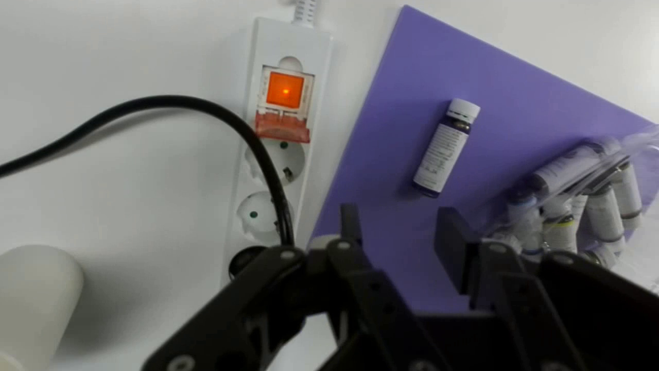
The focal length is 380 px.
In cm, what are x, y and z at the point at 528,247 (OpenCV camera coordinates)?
(17.9, 5.5, 34.5)

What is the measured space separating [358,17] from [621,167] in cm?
26.8

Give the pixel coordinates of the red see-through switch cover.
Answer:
[281, 127]

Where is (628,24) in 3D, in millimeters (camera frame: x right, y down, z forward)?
(245, -134, 312)

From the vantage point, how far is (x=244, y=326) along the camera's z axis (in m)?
0.09

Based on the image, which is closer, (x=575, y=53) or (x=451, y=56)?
(x=451, y=56)

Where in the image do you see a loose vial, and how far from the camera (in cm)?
(443,155), 29.2 cm

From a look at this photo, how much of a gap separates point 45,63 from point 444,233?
0.857 feet

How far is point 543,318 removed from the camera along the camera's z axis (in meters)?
0.09

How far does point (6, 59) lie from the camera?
9.22 inches

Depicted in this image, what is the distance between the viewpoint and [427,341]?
2.98 inches

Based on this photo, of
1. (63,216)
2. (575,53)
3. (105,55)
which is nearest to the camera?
(105,55)

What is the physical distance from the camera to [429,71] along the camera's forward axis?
11.42 inches

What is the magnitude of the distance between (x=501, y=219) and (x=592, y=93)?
133 millimetres

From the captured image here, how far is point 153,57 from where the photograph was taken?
25.0 centimetres

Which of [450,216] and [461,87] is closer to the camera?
[450,216]

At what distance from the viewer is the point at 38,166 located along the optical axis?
0.26 m

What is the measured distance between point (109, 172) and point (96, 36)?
0.09m

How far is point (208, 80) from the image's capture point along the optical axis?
0.859 ft
